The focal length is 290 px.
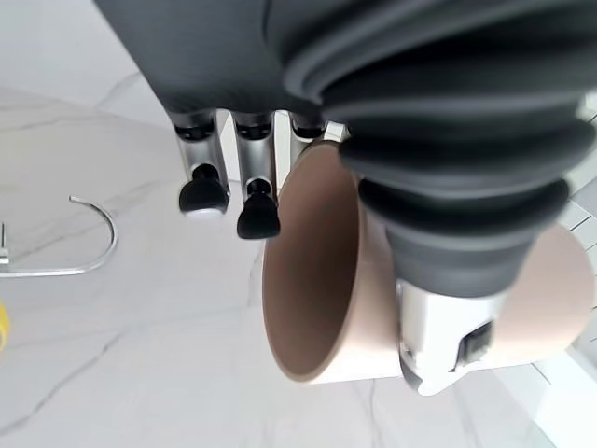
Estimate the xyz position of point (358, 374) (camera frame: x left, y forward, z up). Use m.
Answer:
(-0.019, 0.102, -0.047)

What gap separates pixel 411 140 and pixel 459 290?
0.119 ft

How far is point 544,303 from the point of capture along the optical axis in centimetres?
11.5

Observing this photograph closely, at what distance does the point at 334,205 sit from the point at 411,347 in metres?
0.081

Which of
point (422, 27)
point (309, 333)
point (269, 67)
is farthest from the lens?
point (309, 333)

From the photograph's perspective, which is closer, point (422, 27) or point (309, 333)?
point (422, 27)

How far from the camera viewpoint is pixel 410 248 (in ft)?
0.215

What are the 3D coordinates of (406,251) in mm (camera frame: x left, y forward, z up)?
(-24, 67, -2)

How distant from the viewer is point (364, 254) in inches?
3.35

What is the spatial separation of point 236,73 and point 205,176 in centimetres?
6.6

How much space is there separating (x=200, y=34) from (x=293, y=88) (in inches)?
0.84

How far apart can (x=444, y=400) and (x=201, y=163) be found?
4.099ft

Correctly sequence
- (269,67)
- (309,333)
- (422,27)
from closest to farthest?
(422,27), (269,67), (309,333)

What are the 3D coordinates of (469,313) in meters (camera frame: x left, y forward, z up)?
(-0.041, 0.072, -0.018)

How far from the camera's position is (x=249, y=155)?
130mm

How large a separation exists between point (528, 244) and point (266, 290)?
0.425 feet

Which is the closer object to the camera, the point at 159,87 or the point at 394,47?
the point at 394,47

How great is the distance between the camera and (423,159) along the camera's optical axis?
53 millimetres

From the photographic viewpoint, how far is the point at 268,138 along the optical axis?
12.6 cm

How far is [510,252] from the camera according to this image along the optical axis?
0.062 m

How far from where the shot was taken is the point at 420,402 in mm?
991

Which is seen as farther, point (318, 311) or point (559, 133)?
point (318, 311)

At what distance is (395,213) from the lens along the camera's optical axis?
64 mm
